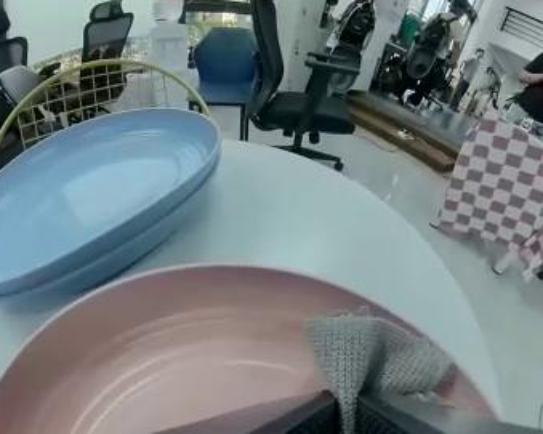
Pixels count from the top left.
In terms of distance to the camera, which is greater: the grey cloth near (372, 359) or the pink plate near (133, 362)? the pink plate
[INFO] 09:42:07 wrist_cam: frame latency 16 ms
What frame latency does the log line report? 16 ms
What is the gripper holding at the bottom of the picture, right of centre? It is a grey textured cloth.
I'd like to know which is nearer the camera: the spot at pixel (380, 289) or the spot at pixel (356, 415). the spot at pixel (356, 415)
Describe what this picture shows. A gripper holds a grey cloth over a pink plate on a round white table, with stacked blue plates and a yellow wire basket nearby and office chairs in the room behind.
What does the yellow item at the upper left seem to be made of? It seems to be made of metal wire.
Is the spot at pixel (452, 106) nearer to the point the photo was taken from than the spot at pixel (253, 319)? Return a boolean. false
